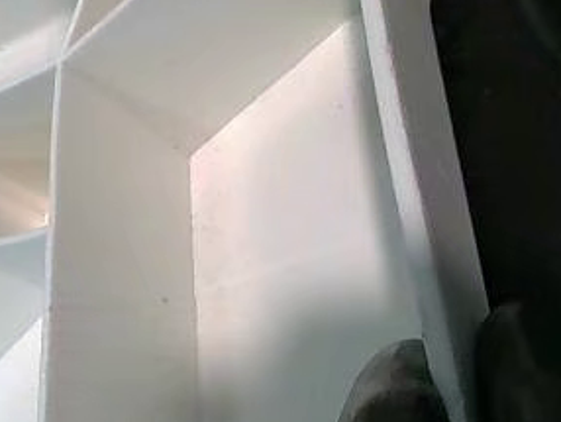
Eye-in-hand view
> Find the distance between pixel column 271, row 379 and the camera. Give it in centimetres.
13.1 centimetres.
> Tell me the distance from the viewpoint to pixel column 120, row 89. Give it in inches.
6.1 inches.
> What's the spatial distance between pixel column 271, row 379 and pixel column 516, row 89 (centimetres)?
6.3 centimetres.
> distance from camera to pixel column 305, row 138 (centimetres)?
14.6 centimetres.
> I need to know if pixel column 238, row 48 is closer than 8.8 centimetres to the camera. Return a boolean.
False
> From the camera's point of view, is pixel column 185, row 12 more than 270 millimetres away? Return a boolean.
False
